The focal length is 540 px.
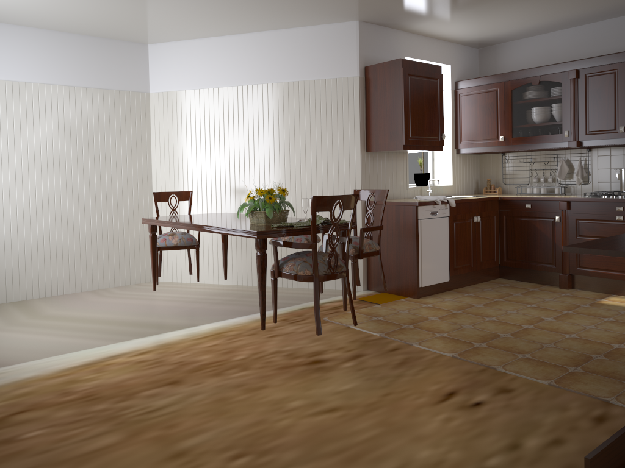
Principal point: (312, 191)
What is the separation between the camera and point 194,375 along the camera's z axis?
2876 mm

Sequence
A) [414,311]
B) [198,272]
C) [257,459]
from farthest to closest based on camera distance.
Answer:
1. [198,272]
2. [414,311]
3. [257,459]

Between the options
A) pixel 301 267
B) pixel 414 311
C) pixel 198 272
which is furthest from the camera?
pixel 198 272

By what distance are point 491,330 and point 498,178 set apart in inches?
107

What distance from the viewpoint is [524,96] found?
17.0 feet

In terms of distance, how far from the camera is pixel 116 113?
5338 millimetres

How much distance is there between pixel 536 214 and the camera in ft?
16.3

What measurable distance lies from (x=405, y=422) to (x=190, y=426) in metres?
0.91

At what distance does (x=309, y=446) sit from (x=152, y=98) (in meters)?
4.28

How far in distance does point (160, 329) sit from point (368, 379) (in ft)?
5.55

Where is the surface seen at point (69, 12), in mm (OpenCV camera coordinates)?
(-2004, -1476, 4457)

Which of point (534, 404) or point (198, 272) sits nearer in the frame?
point (534, 404)

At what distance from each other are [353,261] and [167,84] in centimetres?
299

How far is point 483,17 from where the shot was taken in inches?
191

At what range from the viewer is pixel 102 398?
260 cm

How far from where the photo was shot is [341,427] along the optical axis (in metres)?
2.25

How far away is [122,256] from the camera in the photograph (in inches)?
212

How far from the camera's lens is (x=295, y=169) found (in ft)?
16.7

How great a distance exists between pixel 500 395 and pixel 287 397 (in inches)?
39.3

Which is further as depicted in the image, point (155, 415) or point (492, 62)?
point (492, 62)

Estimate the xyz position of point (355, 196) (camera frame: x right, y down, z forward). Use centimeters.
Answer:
(24, 3, 300)

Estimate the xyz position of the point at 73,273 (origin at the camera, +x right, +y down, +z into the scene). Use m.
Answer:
(-2.25, 0.78, 5.09)

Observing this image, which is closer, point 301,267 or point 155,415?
point 155,415
